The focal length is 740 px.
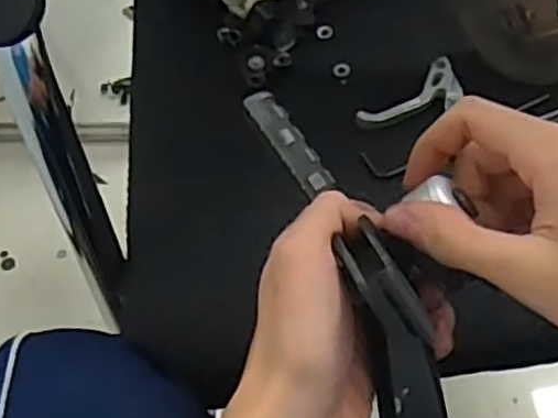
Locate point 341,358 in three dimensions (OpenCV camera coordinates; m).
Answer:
(0.025, 0.058, 0.290)

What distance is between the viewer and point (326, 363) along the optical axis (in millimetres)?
282

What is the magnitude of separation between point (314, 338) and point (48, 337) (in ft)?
0.461

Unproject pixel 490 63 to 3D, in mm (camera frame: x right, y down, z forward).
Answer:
(147, -101, 504)

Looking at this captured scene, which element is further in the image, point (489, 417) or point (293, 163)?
point (489, 417)

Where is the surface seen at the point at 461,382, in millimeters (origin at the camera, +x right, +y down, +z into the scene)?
(206, 195, 834)

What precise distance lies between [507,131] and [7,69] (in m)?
0.249

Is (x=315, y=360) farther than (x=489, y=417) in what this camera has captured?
No

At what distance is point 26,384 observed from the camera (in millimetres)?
322

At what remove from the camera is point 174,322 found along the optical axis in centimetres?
50.4

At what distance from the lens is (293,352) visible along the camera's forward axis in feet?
0.917

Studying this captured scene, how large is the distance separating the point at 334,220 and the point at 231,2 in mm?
306

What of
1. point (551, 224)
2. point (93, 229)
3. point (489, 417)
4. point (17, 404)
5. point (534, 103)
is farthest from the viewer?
point (489, 417)

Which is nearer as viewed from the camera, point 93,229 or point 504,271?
point 504,271

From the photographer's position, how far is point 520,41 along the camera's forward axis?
1.613 ft

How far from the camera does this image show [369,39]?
55.0cm

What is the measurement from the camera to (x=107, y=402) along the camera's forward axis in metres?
0.320

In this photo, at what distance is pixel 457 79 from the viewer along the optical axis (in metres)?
0.508

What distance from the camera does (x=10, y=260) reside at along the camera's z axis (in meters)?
1.016

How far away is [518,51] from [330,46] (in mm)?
137

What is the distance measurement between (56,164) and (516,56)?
12.14 inches

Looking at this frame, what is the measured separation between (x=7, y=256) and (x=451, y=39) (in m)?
0.722

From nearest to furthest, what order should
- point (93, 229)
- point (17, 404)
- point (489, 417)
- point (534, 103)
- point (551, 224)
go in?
point (551, 224), point (17, 404), point (93, 229), point (534, 103), point (489, 417)
